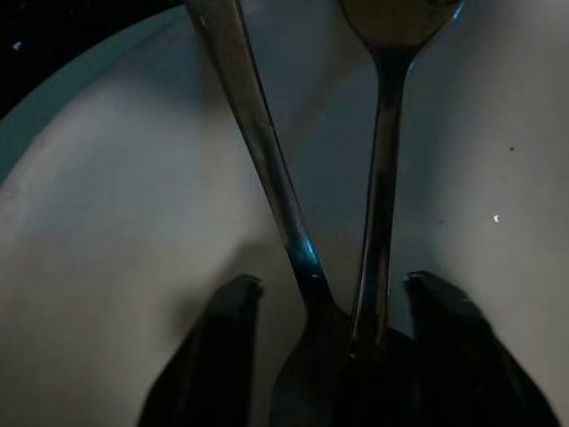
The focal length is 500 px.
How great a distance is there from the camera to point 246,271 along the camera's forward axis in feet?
0.362

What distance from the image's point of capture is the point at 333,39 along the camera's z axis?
0.105 metres

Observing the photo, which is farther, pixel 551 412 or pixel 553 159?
pixel 553 159

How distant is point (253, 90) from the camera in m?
0.088

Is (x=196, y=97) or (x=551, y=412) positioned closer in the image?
(x=551, y=412)

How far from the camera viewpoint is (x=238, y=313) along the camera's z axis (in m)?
0.092

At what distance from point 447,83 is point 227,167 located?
5.3 cm

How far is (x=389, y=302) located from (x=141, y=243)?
0.188 ft

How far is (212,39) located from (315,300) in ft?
0.172

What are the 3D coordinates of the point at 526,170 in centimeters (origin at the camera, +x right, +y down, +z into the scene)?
(5.5, -1.0, 11.2)

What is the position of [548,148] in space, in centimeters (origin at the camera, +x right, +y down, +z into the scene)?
(5.8, -1.4, 11.0)

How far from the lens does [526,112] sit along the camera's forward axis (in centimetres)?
11.0

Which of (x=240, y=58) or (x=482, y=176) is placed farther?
(x=482, y=176)

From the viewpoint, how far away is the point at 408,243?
11.7 cm

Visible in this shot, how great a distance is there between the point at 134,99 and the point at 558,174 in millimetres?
94

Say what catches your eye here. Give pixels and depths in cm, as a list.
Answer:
- spoon (256,150): 9.2 cm

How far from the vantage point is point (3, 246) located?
10.1 centimetres

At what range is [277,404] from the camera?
0.100m
